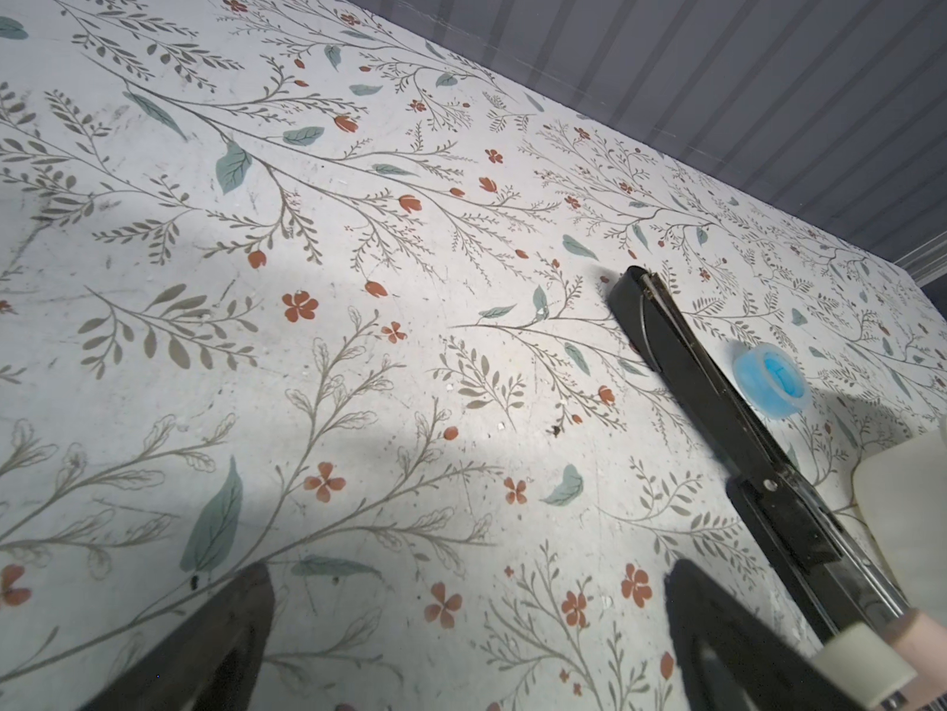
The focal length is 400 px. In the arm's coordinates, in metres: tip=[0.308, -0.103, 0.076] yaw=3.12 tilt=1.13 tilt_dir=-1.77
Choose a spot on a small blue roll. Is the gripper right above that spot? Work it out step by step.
Small blue roll: pixel (770, 378)
Spot straight below the gripper: (400, 615)
Gap right in the picture ≈ 0.246 m
Gap up in the picture ≈ 0.137 m
Picture right, in the arm's axes = (cos(yaw), sin(yaw)) = (cos(3.12), sin(3.12)) = (-1.000, 0.022)
Picture up, in the arm's axes = (-sin(yaw), cos(yaw)) = (-0.022, -1.000)
Move = gap right × picture right + gap up × picture up = 0.246 × (-1.000, 0.022) + 0.137 × (-0.022, -1.000) = (-0.249, -0.132) m
New position = tip + move = (0.308, -0.103) + (-0.249, -0.132) = (0.059, -0.235) m
Length of the move = √((-0.249)² + (-0.132)²) = 0.282 m
Lined up (within 0.02 m)? 0.282 ≥ 0.02, so no
